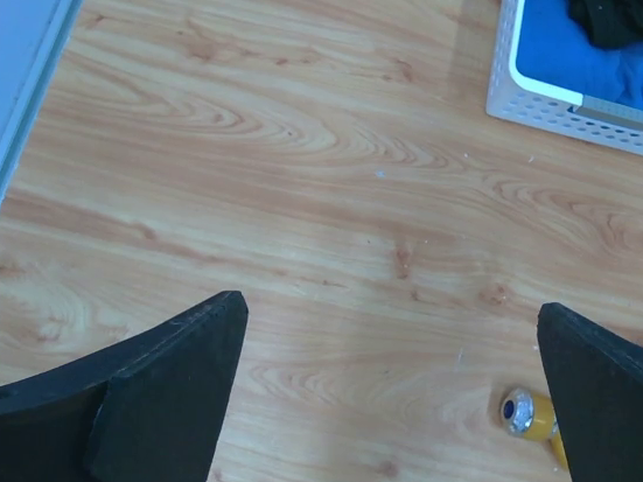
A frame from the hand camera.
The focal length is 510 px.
Measured in 3D, the distance from the yellow faucet at (530, 413) to pixel (163, 111) is 39.2 cm.
The distance from the camera to pixel (504, 88) is 40.5 cm.
Along the camera's viewing axis, the yellow faucet at (530, 413) is 37.1 cm out.
